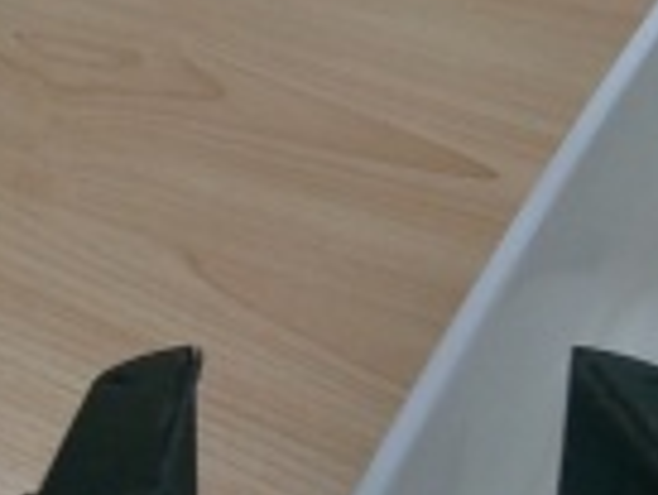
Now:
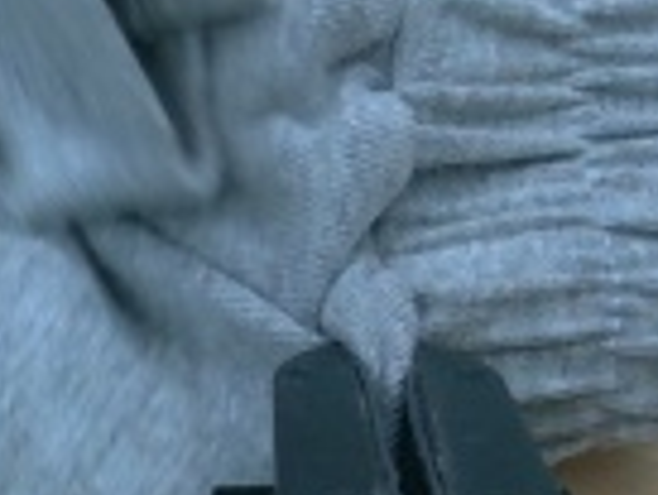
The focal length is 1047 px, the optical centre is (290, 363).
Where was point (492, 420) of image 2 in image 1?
on the gripper
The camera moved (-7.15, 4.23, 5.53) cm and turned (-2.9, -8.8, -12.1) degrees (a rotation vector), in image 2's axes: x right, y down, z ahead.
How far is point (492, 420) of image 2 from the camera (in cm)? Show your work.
In image 1: it moves with the camera, so can't triangulate
Depth ≈ 8.4 cm
